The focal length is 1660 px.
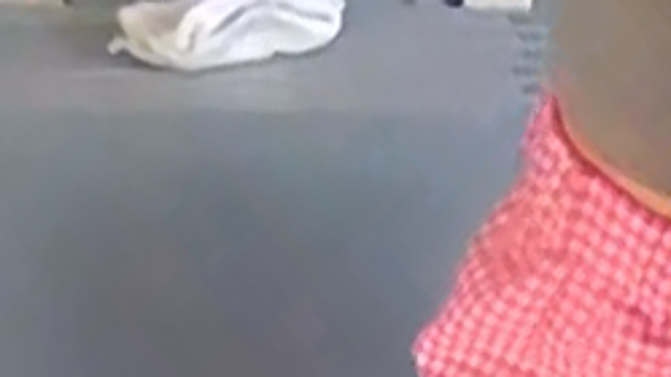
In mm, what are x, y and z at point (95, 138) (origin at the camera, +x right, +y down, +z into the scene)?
(-126, -26, 868)

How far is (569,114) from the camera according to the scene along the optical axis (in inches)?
14.11

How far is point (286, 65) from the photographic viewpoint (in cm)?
90.8

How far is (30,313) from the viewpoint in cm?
86.7

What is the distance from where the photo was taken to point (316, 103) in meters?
0.926

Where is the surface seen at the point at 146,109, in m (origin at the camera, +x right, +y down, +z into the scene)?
(-0.100, -0.042, 0.876)

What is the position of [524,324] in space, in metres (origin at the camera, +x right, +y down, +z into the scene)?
(0.043, 0.031, 0.380)

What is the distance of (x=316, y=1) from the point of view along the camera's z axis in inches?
34.96

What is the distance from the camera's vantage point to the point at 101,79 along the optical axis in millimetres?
879

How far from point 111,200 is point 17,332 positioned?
8.5 centimetres

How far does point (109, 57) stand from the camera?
34.88 inches

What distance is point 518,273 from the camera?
14.80 inches

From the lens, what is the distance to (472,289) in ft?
1.277
